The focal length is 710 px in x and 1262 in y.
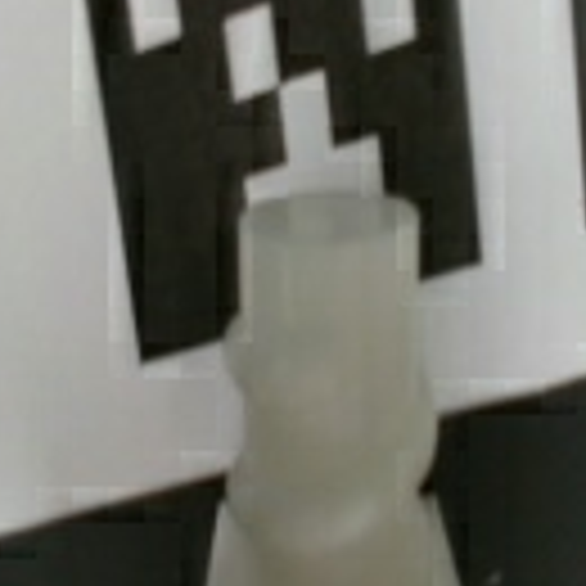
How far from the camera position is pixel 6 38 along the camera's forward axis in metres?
0.096

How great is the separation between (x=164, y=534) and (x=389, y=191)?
0.140 feet

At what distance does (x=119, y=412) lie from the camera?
101 millimetres

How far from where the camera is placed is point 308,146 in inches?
3.70

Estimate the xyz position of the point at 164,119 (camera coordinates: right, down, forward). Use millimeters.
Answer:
(-17, -13, 95)

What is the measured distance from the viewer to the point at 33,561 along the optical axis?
0.106 meters

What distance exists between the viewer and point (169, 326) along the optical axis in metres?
0.099

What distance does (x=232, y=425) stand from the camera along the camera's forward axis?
3.94 inches

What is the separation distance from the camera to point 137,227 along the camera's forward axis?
0.320 feet

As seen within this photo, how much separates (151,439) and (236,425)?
1.2 cm

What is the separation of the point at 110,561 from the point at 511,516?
0.189ft

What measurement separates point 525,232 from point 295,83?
3.2 centimetres

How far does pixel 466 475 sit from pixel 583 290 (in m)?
0.021

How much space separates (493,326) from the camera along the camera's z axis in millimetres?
95

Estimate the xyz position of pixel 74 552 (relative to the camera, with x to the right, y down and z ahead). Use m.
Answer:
(-0.032, 0.021, 0.105)

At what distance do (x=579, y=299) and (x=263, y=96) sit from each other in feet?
0.145

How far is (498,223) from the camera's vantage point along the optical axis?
0.093 meters

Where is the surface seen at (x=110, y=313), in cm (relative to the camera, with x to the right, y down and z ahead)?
(-2.6, 0.2, 10.0)
